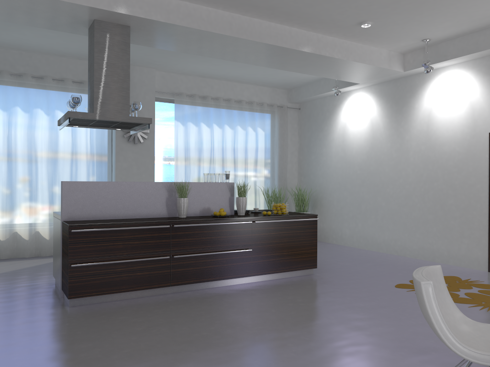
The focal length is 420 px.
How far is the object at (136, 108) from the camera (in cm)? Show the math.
Opposite edges: (136, 101), (136, 116)
True size ≈ 19.7 cm
Apparent size = 116 − 101 = 15 px
Depth = focal length × true size / apparent size = 420 × 19.7 / 15 = 551.6 cm
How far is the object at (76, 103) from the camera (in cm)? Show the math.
Opposite edges: (75, 94), (75, 111)
True size ≈ 19.3 cm
Apparent size = 111 − 94 = 17 px
Depth = focal length × true size / apparent size = 420 × 19.3 / 17 = 476.8 cm
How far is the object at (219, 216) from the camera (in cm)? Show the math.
Opposite edges: (212, 216), (229, 215)
True size ≈ 21.7 cm
Apparent size = √((229 − 212)² + (216 − 215)²) = 17 px
Depth = focal length × true size / apparent size = 420 × 21.7 / 17 = 536.1 cm
